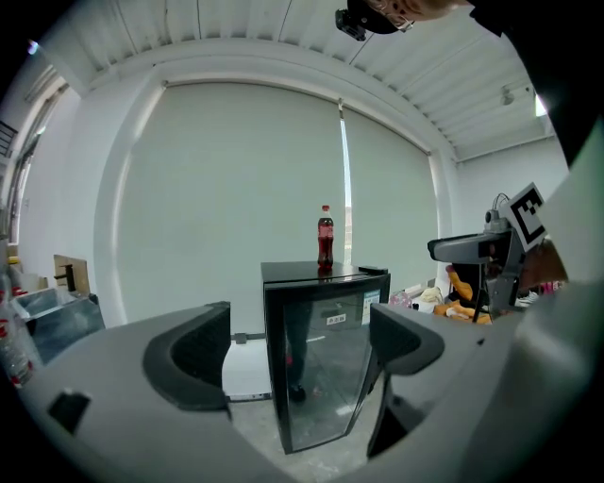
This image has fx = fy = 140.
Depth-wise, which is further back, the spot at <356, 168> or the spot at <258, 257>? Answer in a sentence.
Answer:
Comparing the spot at <258, 257> and the spot at <356, 168>, the more distant object is the spot at <356, 168>.
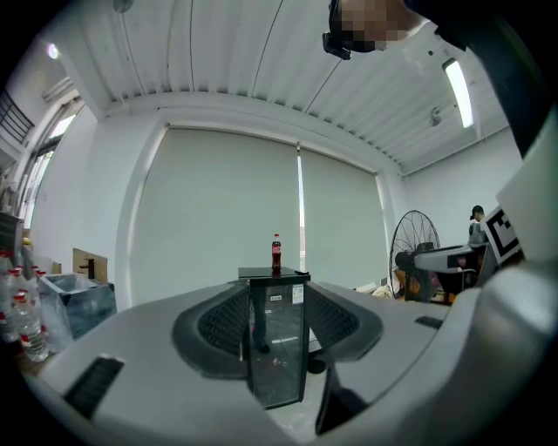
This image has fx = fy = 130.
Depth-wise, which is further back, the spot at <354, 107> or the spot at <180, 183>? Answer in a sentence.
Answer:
Comparing the spot at <180, 183> and the spot at <354, 107>, the more distant object is the spot at <354, 107>.
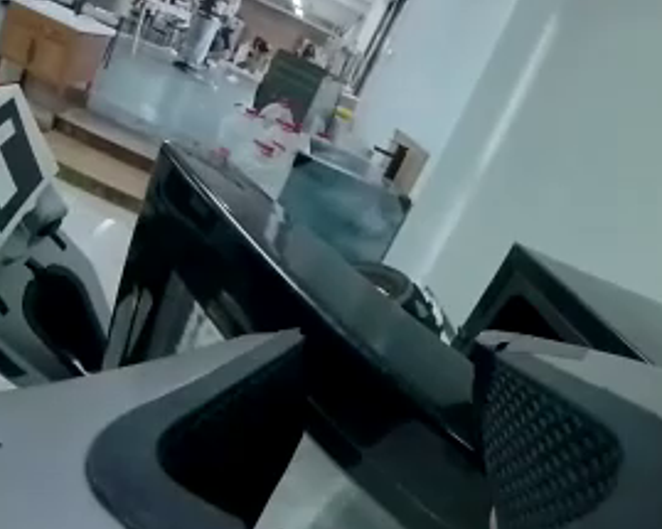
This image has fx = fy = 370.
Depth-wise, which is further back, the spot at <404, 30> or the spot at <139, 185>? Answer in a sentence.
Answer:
Comparing the spot at <139, 185> and the spot at <404, 30>, the more distant object is the spot at <404, 30>.
